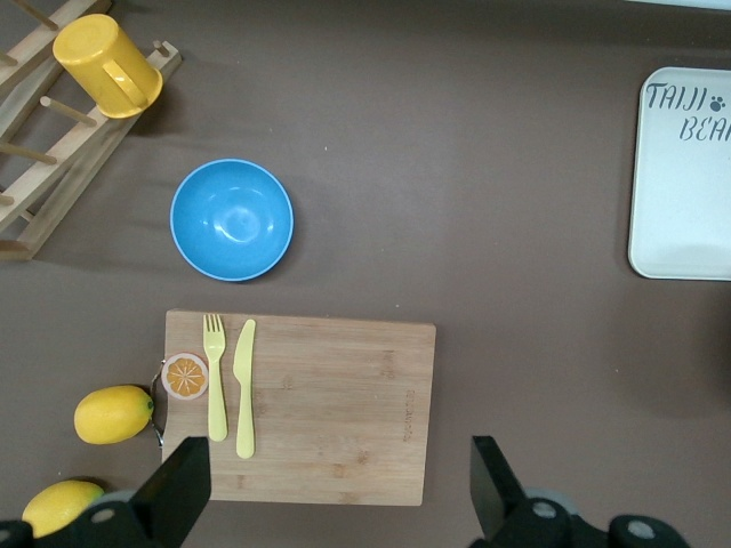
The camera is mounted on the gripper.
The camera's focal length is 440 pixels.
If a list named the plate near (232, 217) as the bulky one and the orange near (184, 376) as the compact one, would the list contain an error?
No

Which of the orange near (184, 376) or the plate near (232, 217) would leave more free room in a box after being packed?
The orange

